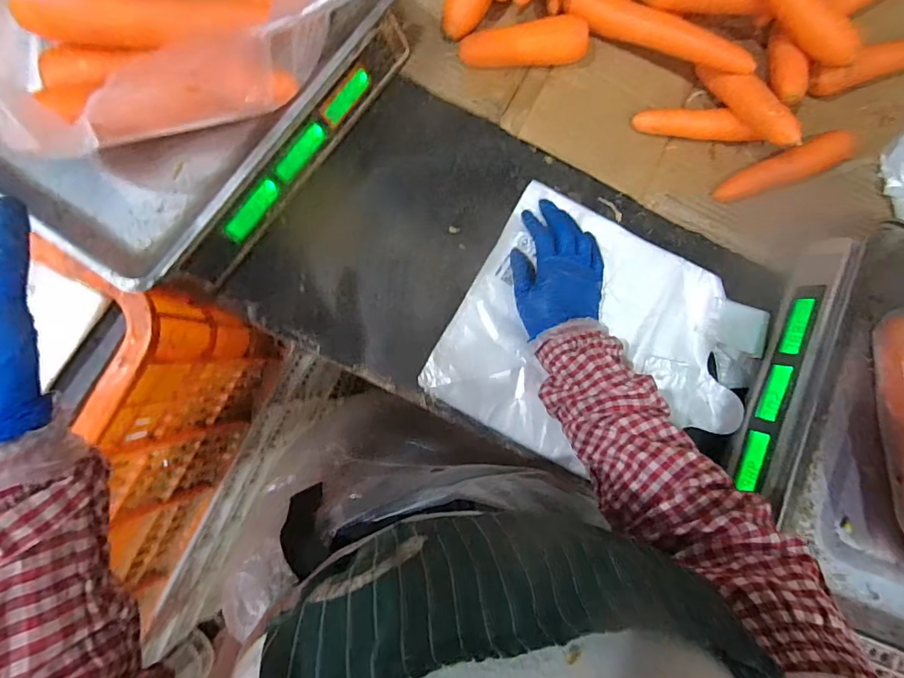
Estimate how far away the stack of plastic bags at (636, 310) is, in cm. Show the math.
Opposite edges: (471, 283), (740, 424)
Physical size ≈ 29.8 cm
Size in pixels = √((740 − 471)² + (424 − 283)²) = 304 px
Focal length ≈ 490 px
Depth = focal length × physical size / size in pixels = 490 × 29.8 / 304 = 48.0 cm
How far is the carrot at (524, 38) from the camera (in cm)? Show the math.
Opposite edges: (458, 55), (589, 36)
Physical size ≈ 13.5 cm
Size in pixels = √((589 − 458)² + (55 − 36)²) = 132 px
Depth = focal length × physical size / size in pixels = 490 × 13.5 / 132 = 50.1 cm
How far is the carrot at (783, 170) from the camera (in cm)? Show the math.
Opposite edges: (715, 199), (854, 139)
Physical size ≈ 15.8 cm
Size in pixels = √((854 − 715)² + (199 − 139)²) = 151 px
Depth = focal length × physical size / size in pixels = 490 × 15.8 / 151 = 51.3 cm
